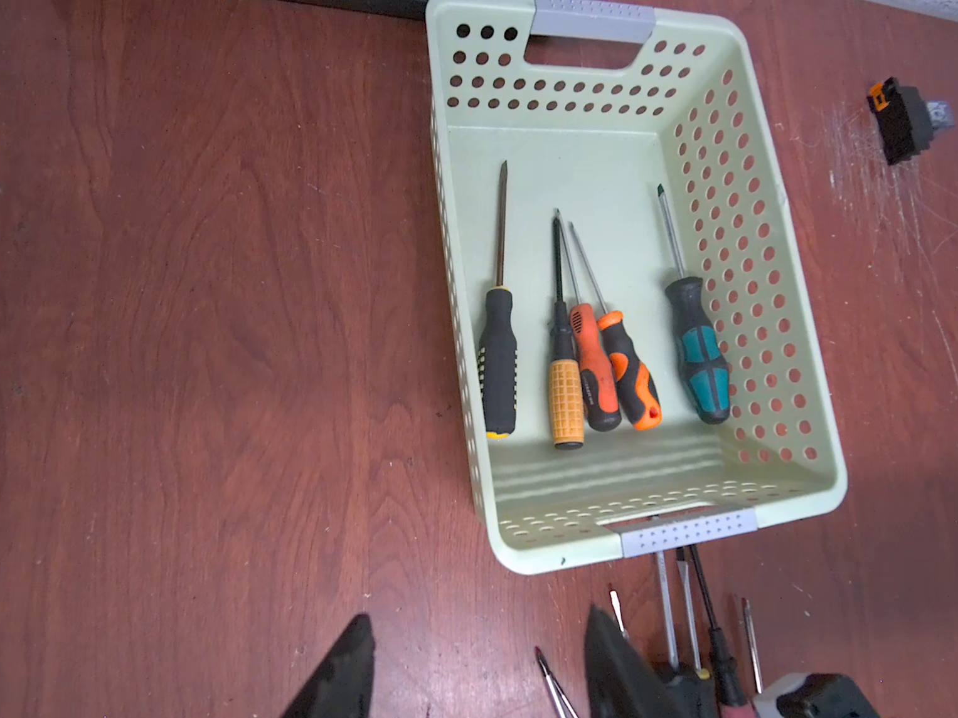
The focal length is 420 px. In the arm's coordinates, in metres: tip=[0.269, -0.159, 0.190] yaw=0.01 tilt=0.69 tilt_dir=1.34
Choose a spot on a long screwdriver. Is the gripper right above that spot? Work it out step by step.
Long screwdriver: at (499, 343)
Going straight down, the gripper lands at: (423, 534)
Error right in the image: about 0.044 m
Error up in the image: about 0.112 m
Image right, in the arm's axes = (cos(yaw), sin(yaw)) = (cos(0.01), sin(0.01)) = (1.000, 0.010)
Image up, in the arm's axes = (-sin(yaw), cos(yaw)) = (-0.010, 1.000)
Move = error right * image right + error up * image up = 0.044 * (1.000, 0.010) + 0.112 * (-0.010, 1.000) = (0.043, 0.112) m
New position = tip + move = (0.269, -0.159) + (0.043, 0.112) = (0.312, -0.047) m
Distance to move = sqrt(0.043^2 + 0.112^2) = 0.120 m
Lined up (within 0.02 m)? 0.120 >= 0.02, so no
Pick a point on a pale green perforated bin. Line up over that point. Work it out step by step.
Pale green perforated bin: at (595, 134)
Going straight down, the gripper lands at: (423, 534)
Error right in the image: about 0.126 m
Error up in the image: about 0.280 m
Image right, in the arm's axes = (cos(yaw), sin(yaw)) = (cos(0.01), sin(0.01)) = (1.000, 0.010)
Image up, in the arm's axes = (-sin(yaw), cos(yaw)) = (-0.010, 1.000)
Move = error right * image right + error up * image up = 0.126 * (1.000, 0.010) + 0.280 * (-0.010, 1.000) = (0.123, 0.281) m
New position = tip + move = (0.269, -0.159) + (0.123, 0.281) = (0.392, 0.122) m
Distance to move = sqrt(0.123^2 + 0.281^2) = 0.307 m
Lined up to begin with (within 0.02 m)? 0.307 >= 0.02, so no
